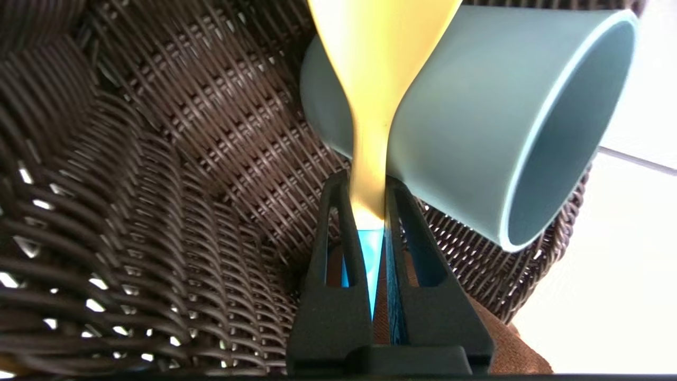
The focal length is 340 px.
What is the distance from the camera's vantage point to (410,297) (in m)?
0.08

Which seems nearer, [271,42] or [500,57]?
[500,57]

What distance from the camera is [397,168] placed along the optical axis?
112mm

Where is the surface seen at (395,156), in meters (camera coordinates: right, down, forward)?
(0.018, -0.012, 0.109)

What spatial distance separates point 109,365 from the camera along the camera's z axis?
0.211ft

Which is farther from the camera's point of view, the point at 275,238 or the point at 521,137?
the point at 275,238

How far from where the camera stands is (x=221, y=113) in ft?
0.47

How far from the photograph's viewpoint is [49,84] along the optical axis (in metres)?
0.08

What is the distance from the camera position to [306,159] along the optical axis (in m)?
0.18

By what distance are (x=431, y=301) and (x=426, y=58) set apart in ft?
0.21

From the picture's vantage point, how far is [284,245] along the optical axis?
7.72 inches

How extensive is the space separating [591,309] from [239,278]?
1.784 feet

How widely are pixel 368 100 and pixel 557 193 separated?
7.9 centimetres

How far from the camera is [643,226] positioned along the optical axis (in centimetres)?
48.4

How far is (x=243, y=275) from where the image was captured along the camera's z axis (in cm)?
13.7

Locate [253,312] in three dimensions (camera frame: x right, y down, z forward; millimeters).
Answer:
(-31, 44, 126)

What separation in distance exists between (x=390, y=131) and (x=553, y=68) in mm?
46

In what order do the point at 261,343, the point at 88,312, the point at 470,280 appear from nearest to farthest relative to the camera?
the point at 88,312
the point at 261,343
the point at 470,280

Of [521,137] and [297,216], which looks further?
[297,216]

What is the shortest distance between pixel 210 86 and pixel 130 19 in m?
0.03

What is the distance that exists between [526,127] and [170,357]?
0.315ft

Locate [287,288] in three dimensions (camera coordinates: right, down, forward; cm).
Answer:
(-2.7, 5.2, 18.7)

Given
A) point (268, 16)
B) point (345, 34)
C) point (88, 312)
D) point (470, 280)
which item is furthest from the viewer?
point (470, 280)
